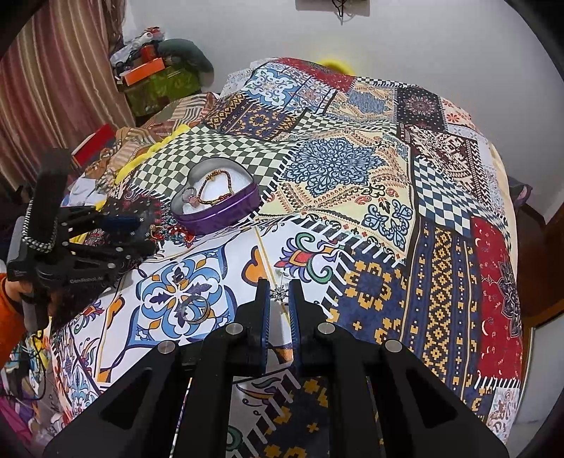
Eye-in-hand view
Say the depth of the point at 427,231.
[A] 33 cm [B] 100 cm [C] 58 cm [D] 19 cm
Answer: [D] 19 cm
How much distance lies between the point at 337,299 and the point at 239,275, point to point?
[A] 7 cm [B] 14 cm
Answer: [A] 7 cm
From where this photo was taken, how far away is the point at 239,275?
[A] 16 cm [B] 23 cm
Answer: [A] 16 cm
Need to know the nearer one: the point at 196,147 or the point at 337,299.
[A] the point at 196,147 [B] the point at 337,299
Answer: [B] the point at 337,299
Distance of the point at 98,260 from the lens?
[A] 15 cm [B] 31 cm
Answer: [A] 15 cm
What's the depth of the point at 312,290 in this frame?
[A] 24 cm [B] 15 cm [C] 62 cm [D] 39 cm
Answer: [B] 15 cm
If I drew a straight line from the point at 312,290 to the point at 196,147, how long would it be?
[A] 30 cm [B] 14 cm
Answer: [A] 30 cm
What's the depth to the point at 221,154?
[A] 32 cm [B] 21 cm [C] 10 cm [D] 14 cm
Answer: [A] 32 cm
